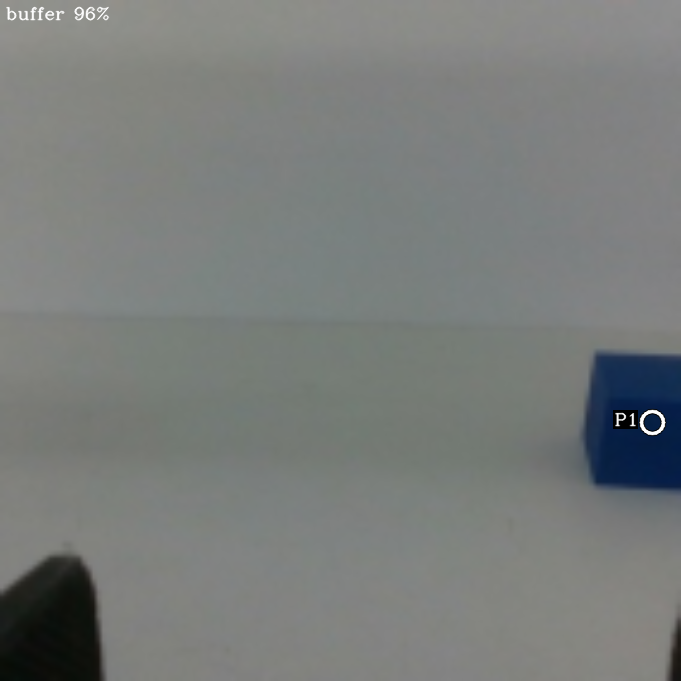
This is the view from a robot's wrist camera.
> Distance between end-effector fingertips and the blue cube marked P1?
Right now, the blue cube marked P1 is 36.6 centimetres from the gripper tips.
